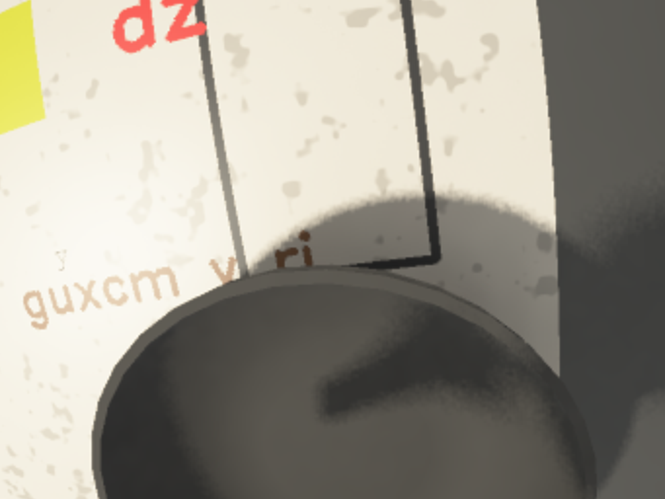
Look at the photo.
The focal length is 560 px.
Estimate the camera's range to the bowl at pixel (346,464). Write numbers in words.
Seventeen centimetres.

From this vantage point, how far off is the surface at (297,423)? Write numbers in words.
Seventeen centimetres.

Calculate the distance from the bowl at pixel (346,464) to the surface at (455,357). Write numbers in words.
Five centimetres.

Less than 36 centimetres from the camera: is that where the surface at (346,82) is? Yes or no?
Yes.

